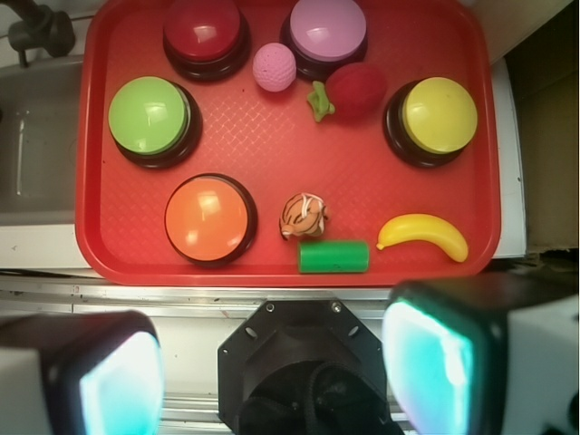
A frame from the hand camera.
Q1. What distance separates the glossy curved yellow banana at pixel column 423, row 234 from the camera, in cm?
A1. 27.1cm.

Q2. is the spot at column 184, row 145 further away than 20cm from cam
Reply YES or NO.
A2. YES.

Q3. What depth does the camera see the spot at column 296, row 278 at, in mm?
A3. 276mm.

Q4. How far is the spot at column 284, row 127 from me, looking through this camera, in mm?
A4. 291mm.

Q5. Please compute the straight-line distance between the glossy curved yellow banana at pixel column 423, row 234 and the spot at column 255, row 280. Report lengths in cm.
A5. 16.1cm.

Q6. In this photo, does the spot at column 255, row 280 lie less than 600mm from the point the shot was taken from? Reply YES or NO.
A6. YES.

